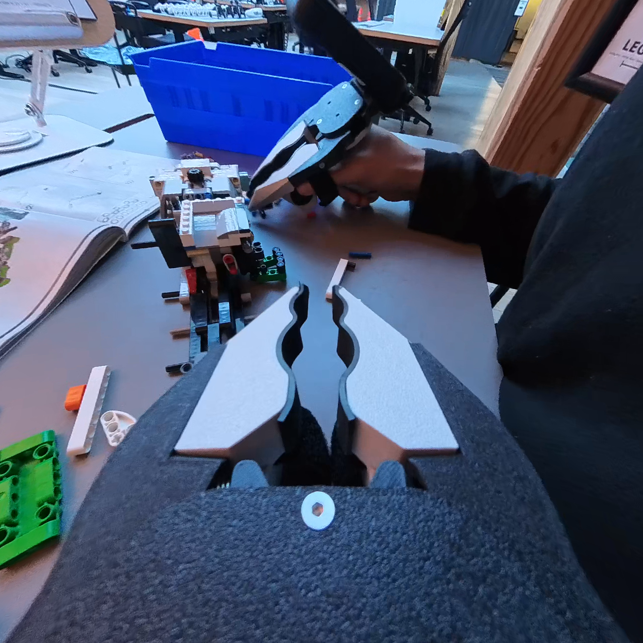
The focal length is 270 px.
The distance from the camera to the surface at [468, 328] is 23.9 cm.
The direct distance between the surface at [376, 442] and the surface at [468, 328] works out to 20.7 cm.
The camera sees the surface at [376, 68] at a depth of 23.3 cm.
